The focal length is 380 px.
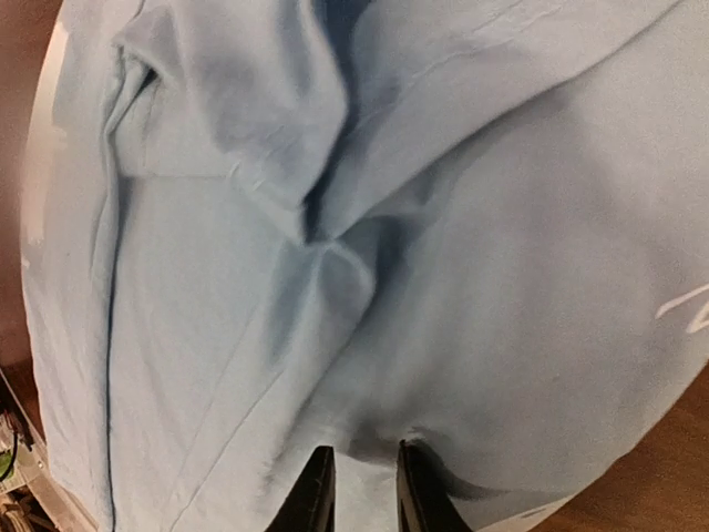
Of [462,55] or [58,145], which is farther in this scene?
[58,145]

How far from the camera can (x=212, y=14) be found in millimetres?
85

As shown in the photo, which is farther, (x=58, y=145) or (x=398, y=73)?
(x=58, y=145)

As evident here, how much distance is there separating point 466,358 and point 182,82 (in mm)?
108

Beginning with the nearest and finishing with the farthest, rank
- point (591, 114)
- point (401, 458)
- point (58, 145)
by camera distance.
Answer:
point (591, 114) → point (401, 458) → point (58, 145)

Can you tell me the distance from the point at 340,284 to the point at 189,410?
87 millimetres

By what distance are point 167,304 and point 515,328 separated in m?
0.11

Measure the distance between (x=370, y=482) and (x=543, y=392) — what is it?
0.06 meters

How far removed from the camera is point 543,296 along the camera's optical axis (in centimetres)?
7.1

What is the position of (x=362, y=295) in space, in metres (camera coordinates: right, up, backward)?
(0.001, -0.007, -0.086)

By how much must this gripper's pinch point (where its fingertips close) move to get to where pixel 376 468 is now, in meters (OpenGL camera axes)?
(0.003, -0.003, -0.004)

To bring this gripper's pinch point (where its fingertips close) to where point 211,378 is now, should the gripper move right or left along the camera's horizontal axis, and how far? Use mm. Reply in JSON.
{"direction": "left", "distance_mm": 51}

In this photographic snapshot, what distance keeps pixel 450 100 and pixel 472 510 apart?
0.10 meters

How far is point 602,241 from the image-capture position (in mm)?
64

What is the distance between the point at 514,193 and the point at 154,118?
0.11 m

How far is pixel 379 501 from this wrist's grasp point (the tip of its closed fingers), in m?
0.02

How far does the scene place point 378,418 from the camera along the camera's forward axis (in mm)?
92

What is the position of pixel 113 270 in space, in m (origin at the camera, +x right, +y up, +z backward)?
(-0.099, -0.003, -0.129)

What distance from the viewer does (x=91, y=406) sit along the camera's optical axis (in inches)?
6.71

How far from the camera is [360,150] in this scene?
79mm

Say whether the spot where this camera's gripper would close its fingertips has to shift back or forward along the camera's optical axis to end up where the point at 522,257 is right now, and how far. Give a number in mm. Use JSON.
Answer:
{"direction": "back", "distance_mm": 20}

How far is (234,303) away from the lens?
0.338ft

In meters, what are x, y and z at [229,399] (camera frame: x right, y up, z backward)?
(-0.042, -0.044, -0.113)

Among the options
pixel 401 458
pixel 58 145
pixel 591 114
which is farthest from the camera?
pixel 58 145

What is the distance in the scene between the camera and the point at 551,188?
67 mm

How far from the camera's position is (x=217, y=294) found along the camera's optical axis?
0.345ft
